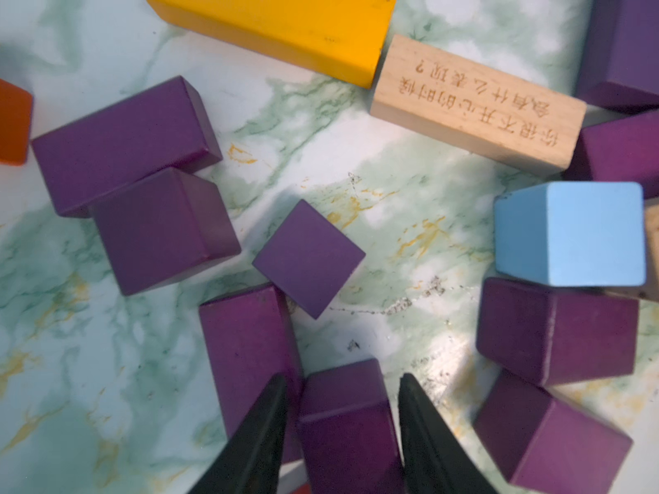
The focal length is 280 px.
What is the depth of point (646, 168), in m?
0.10
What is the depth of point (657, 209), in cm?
8.7
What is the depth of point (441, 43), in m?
0.12
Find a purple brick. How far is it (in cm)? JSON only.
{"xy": [345, 432], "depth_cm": 8.2}
